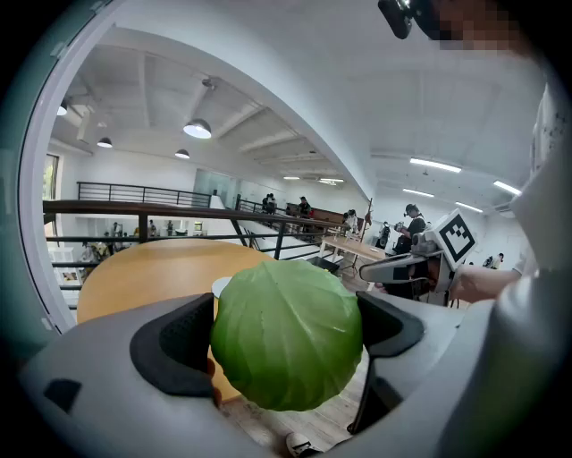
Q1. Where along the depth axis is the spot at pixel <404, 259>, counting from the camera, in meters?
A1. 0.164

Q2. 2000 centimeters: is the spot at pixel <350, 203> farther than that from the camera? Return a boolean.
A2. False

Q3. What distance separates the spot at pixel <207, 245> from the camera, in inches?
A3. 35.3

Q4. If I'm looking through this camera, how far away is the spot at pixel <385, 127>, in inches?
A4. 93.5

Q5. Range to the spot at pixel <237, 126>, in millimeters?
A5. 4195

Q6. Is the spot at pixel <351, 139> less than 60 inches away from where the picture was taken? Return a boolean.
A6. False

